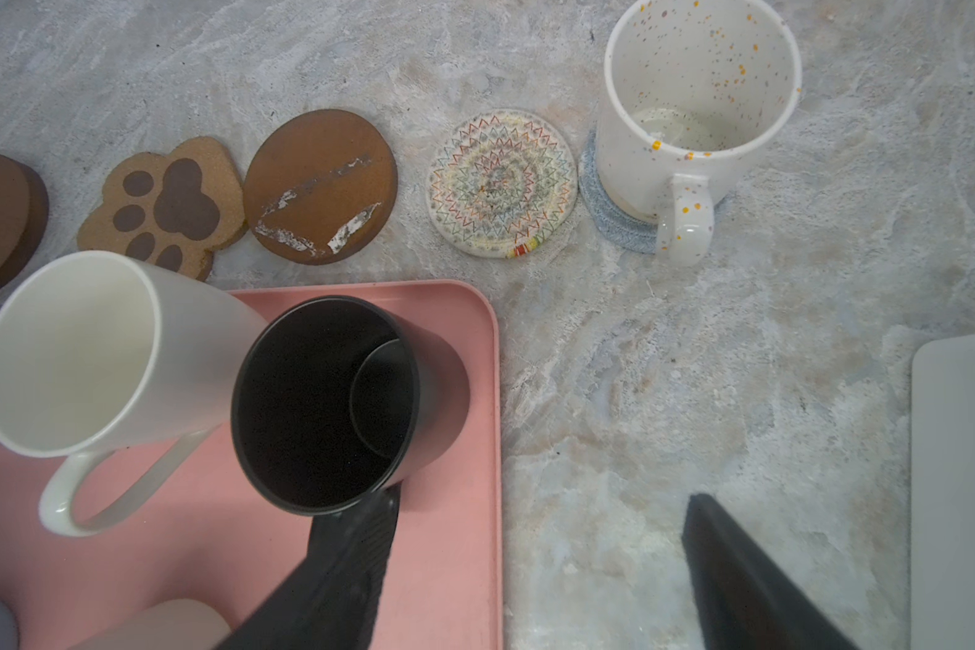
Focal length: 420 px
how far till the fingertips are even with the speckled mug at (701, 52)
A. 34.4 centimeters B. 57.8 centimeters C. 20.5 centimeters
C.

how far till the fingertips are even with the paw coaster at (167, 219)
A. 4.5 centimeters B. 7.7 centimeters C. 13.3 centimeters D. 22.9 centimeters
D.

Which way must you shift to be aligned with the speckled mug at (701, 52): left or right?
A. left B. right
B.

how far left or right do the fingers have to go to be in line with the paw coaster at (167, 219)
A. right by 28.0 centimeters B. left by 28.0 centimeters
B.

